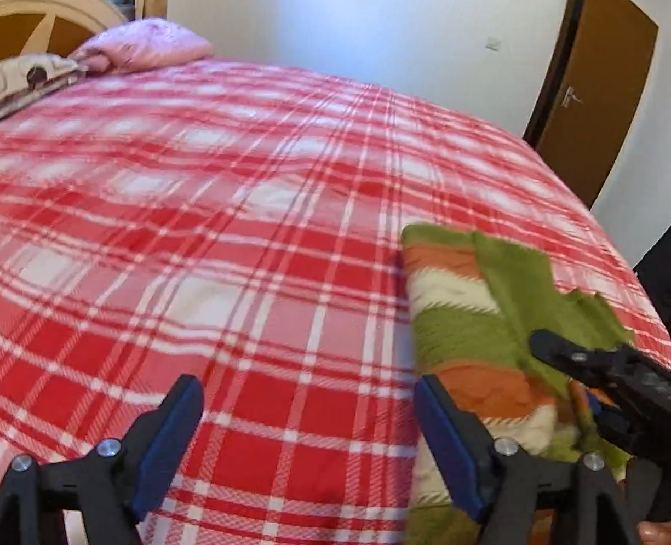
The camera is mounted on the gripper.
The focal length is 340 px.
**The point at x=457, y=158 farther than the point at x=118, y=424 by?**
about 0.480 meters

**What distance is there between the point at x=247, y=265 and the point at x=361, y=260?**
about 0.101 meters

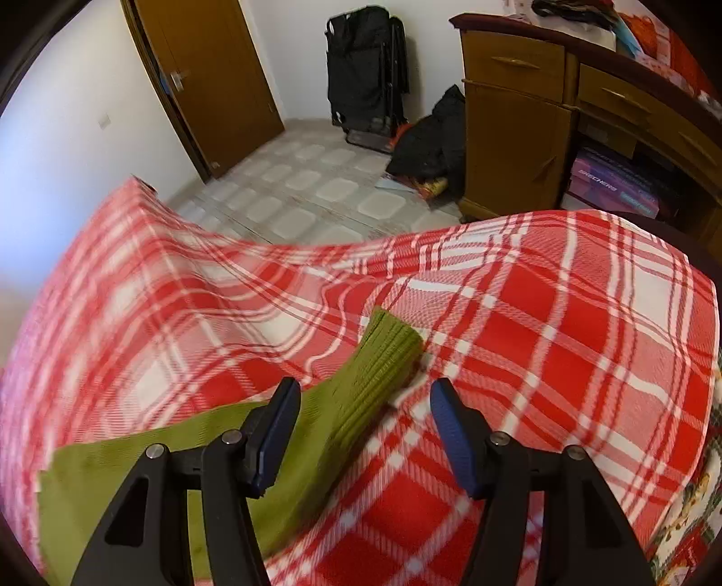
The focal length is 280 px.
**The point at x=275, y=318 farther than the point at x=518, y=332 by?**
about 0.133 meters

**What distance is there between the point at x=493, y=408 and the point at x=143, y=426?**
about 0.259 meters

